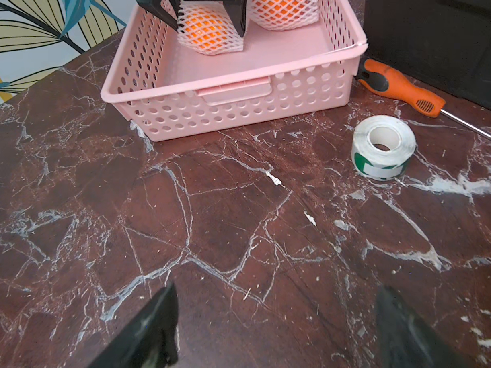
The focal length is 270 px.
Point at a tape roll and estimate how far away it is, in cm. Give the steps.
Location: (381, 132)
Edge pixels: (379, 180), (387, 115)
Size in the image = sqrt((387 - 379)^2 + (180 - 115)^2) = 65 px
Physical size: about 5.9 cm
Distance from the camera = focal length * physical size / size in the image = 270 * 5.9 / 65 = 24.5 cm
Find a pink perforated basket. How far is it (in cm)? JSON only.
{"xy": [182, 92], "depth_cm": 24.8}
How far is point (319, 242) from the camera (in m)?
0.236
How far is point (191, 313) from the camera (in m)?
0.219
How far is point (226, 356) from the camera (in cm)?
20.1
